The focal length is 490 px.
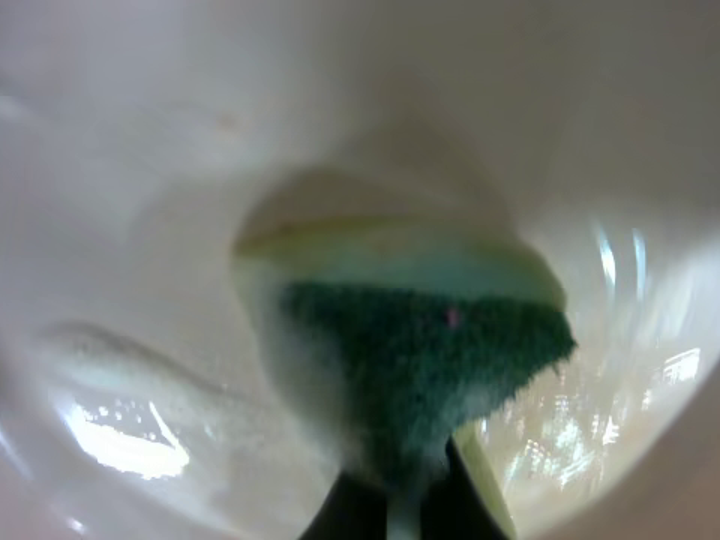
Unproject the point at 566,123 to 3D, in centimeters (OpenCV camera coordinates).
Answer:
(3.6, -2.5, 8.1)

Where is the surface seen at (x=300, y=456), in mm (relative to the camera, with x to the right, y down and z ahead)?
(-11, 37, 98)

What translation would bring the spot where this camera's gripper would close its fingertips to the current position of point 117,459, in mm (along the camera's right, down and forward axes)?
(-54, 2, 1)

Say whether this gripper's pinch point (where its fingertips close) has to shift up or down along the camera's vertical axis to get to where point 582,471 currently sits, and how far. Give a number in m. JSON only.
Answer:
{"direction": "down", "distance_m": 0.019}

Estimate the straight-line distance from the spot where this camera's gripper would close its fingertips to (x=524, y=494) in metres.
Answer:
0.048

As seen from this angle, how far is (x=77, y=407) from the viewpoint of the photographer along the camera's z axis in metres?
0.091

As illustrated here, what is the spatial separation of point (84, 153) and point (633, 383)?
119mm

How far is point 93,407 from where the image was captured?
0.091 meters

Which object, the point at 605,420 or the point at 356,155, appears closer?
the point at 356,155

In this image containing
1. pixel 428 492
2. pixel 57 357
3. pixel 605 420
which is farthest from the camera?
pixel 605 420

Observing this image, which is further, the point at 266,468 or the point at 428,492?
the point at 266,468

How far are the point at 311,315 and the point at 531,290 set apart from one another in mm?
42

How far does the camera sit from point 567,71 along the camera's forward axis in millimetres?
77

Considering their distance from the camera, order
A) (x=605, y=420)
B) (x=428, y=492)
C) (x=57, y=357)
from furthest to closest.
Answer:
(x=605, y=420) > (x=57, y=357) > (x=428, y=492)

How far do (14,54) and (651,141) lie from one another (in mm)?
100

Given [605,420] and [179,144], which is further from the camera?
[605,420]

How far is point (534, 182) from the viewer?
0.085 metres

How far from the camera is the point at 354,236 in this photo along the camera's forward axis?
3.25 inches

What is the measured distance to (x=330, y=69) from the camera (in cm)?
7.3

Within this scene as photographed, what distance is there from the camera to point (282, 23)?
0.237 ft

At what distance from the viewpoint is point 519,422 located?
11.0 cm

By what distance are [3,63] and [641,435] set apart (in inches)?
5.77

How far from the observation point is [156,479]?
0.325ft

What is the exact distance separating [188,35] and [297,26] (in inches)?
0.60

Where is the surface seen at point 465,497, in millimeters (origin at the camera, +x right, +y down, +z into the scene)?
(14, 30, 62)

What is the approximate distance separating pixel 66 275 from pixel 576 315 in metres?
0.093

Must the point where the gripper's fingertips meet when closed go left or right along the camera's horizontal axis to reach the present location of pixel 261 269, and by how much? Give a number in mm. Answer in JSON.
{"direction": "left", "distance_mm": 25}
